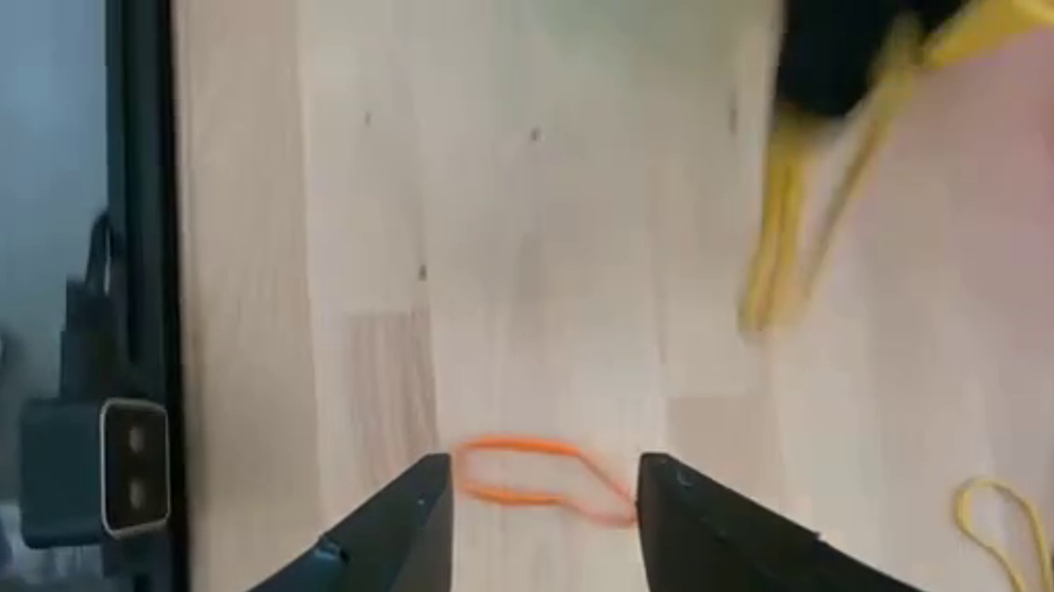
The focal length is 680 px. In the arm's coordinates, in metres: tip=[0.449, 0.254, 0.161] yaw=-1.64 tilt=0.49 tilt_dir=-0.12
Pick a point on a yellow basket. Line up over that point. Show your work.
Yellow basket: at (957, 40)
Going straight down, the gripper lands at: (496, 475)
Gap right in the picture ≈ 0.193 m
Gap up in the picture ≈ 0.180 m
Picture right, in the arm's axes = (cos(yaw), sin(yaw)) = (cos(-1.64), sin(-1.64)) = (-0.069, -0.998)
Picture up, in the arm's axes = (-sin(yaw), cos(yaw)) = (0.998, -0.069)
Move = gap right × picture right + gap up × picture up = 0.193 × (-0.069, -0.998) + 0.180 × (0.998, -0.069) = (0.166, -0.205) m
New position = tip + move = (0.449, 0.254) + (0.166, -0.205) = (0.615, 0.049) m
Length of the move = √(0.166² + (-0.205)²) = 0.264 m
Lined up before the move (within 0.02 m)? 0.264 ≥ 0.02, so no
